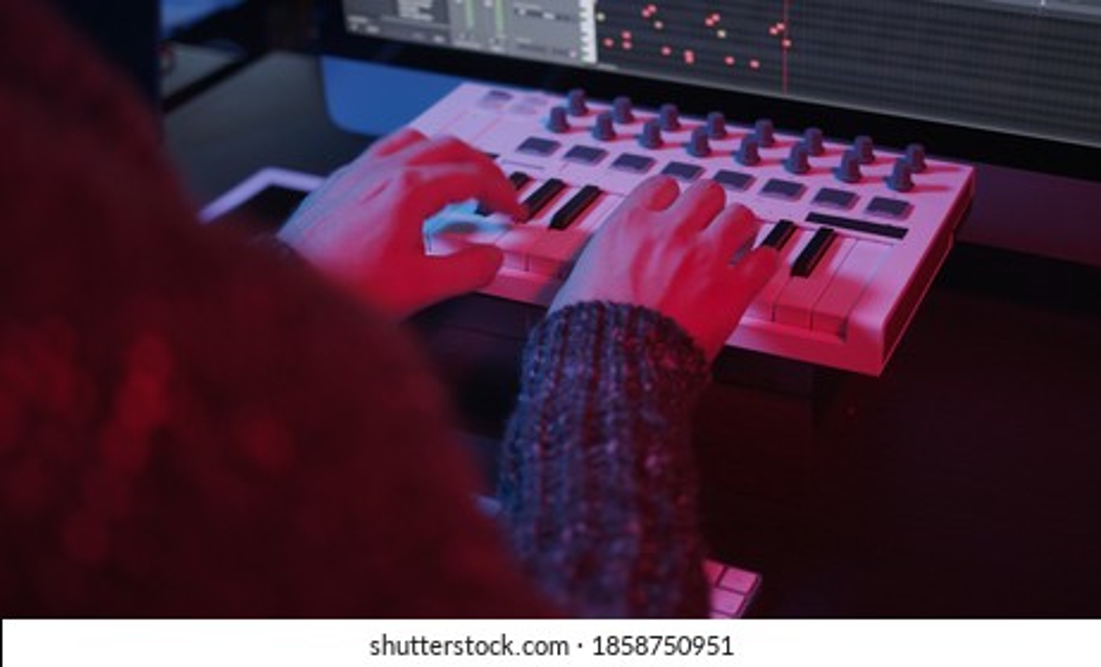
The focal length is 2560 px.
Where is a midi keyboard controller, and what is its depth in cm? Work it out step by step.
Position in the image: (780, 175)
Edges: (413, 122), (942, 260)
Apparent size = sqrt((942 - 413)^2 + (260 - 122)^2) = 547 px
Real size ≈ 30.0 cm
Depth = focal length * real size / apparent size = 2560 * 30.0 / 547 = 140.4 cm
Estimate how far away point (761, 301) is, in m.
1.319
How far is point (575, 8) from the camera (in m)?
1.488
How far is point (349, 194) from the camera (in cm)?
135.3
